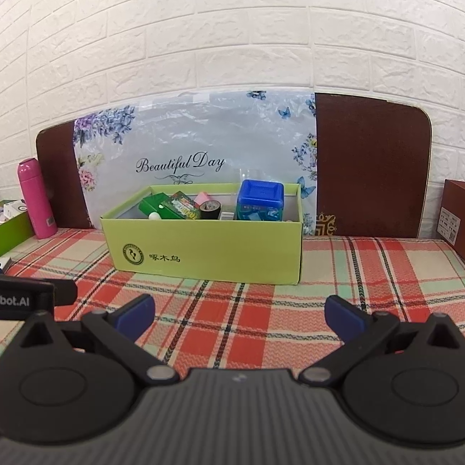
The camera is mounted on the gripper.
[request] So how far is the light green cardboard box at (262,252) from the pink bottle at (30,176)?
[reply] 55.4cm
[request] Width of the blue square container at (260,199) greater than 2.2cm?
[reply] Yes
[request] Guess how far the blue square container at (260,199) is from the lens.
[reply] 30.5cm
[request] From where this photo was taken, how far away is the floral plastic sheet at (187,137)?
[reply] 43.6cm
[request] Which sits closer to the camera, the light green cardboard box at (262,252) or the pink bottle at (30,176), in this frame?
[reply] The light green cardboard box
